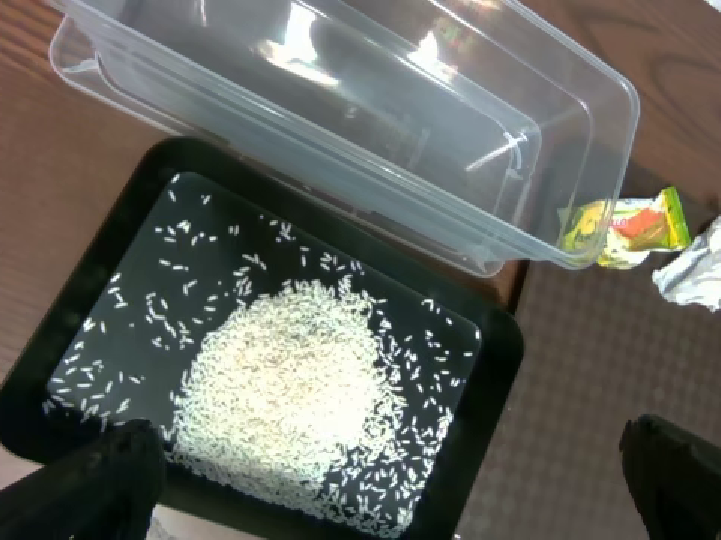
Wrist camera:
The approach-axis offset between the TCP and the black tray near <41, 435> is 127 mm.
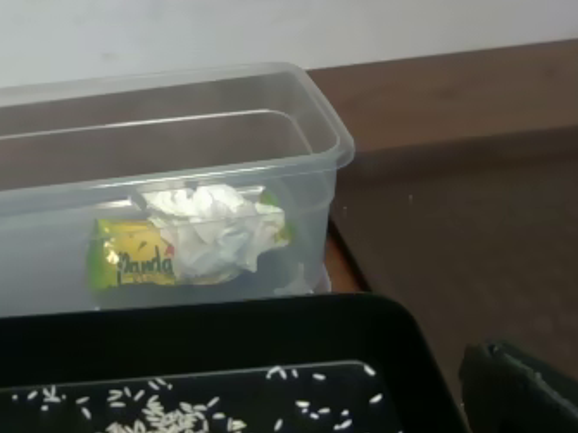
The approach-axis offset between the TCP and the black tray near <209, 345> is 144 mm.
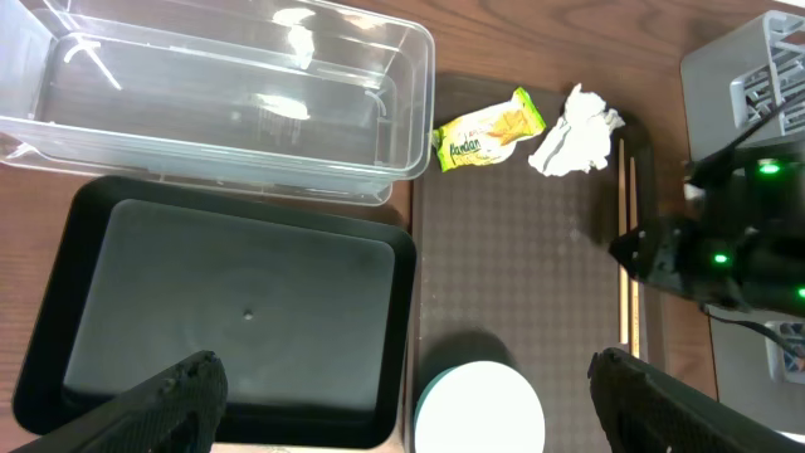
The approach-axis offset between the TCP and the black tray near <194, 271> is 224 mm.
